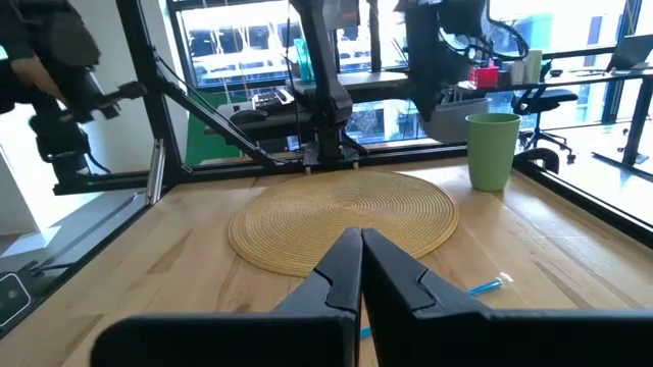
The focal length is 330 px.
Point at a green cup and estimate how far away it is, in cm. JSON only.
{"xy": [493, 127], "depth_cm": 52.1}
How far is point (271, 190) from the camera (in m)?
0.66
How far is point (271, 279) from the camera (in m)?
0.39
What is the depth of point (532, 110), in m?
2.89
